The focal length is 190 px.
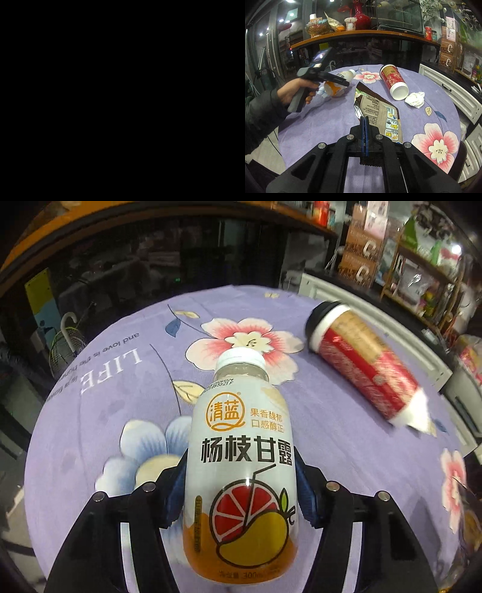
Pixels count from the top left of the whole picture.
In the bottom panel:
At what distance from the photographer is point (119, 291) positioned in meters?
0.865

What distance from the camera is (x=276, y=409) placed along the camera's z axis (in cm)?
9.4

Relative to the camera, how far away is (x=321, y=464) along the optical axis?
153 mm

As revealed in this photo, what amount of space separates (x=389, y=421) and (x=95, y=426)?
0.344m

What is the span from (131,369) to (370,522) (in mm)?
272

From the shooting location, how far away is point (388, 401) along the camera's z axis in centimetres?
16.0

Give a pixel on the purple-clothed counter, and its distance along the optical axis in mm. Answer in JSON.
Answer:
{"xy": [90, 442], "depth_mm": 143}

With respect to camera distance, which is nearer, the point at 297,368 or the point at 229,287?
the point at 297,368

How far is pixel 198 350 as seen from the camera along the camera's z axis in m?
0.238

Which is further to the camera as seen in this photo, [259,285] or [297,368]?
[259,285]

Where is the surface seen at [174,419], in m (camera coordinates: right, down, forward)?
(-0.065, 0.016, 0.172)

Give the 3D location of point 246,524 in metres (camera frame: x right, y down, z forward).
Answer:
(0.002, 0.048, 0.061)

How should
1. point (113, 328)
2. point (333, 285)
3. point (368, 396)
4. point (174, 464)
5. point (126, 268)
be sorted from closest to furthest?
point (174, 464)
point (368, 396)
point (113, 328)
point (333, 285)
point (126, 268)

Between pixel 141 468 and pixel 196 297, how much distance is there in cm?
36.8

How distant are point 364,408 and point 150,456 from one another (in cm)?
24.6

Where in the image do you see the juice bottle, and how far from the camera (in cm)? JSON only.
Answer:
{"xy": [241, 466], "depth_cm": 7.3}

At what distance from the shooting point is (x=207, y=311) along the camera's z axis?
12.28 inches

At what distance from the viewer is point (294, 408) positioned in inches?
7.52

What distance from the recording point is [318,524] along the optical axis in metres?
0.062
